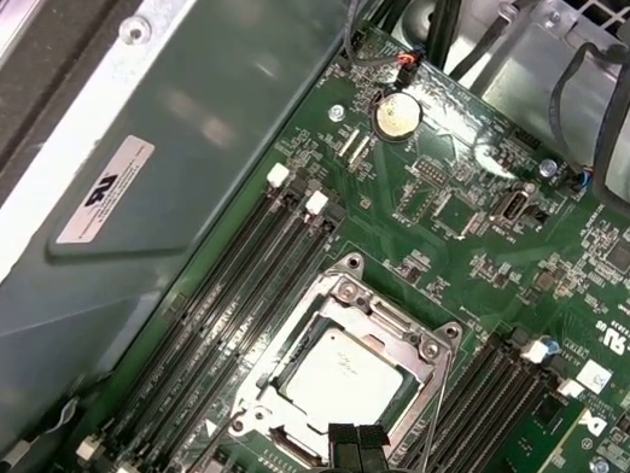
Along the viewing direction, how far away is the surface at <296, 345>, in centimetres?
It's 21.9 centimetres away.

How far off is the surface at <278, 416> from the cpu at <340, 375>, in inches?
Around 1.4 inches.

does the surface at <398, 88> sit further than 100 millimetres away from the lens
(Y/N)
Y

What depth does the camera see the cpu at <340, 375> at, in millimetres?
214 millimetres.

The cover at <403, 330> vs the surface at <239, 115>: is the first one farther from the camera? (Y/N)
Y

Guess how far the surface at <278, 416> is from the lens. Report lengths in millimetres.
It's 219 millimetres away.

